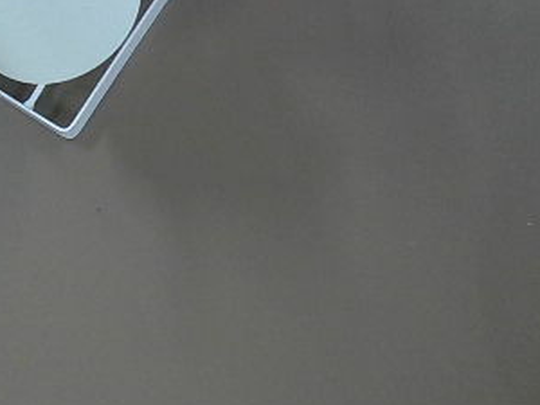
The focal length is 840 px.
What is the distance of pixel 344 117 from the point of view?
1.396ft

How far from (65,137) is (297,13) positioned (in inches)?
5.25

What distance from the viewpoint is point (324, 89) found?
42.8 cm

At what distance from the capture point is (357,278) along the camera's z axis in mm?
411

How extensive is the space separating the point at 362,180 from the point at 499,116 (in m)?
0.07

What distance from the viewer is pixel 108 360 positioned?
1.309 ft

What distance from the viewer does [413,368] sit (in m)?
0.40

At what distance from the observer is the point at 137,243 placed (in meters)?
0.41

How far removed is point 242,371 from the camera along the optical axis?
1.313 ft

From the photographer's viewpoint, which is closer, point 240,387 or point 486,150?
point 240,387

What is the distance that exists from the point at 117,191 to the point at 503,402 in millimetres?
208

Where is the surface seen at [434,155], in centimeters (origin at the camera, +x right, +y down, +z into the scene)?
(7.9, -2.2, 42.3)

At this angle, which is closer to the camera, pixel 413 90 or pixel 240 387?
pixel 240 387

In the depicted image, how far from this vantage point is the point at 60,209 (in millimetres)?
412

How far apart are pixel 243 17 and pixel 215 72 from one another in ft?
0.11

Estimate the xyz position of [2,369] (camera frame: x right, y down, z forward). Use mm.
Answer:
(-131, 82, 396)

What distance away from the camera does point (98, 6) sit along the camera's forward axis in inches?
12.45

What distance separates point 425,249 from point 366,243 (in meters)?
0.03

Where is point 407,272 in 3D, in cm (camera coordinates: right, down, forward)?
(6.5, 3.4, 41.2)

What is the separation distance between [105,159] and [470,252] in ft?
0.60
